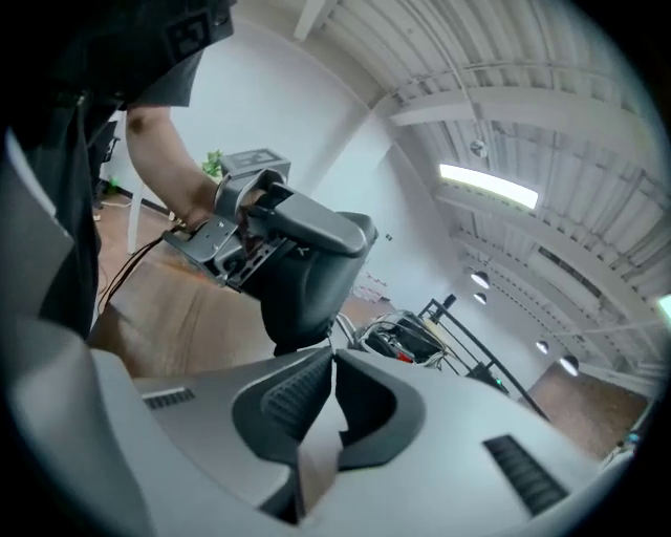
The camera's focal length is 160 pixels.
**Question:** Judging by depth only, is the spot at pixel (384, 210) nearer to the viewer than the spot at pixel (301, 309)? Write 1 for yes and 0 for no.
**Answer:** 0

**Question:** Depth reading at the spot at pixel (282, 140)? Tell me briefly.
**Answer:** I'd estimate 1.68 meters.

**Question:** Judging from the image, how far is the spot at pixel (384, 210) from the spot at pixel (264, 138)? Tell me briefly.
**Answer:** My estimate is 2.24 meters.

**Question:** For this image, determine the depth of the spot at pixel (315, 288). Tell me briefly.
**Answer:** The camera is 0.14 meters from the spot at pixel (315, 288).

**Question:** Between the spot at pixel (282, 140) and the spot at pixel (301, 309), how far is it? Tell me briefly.
**Answer:** Roughly 2.36 meters in a straight line.

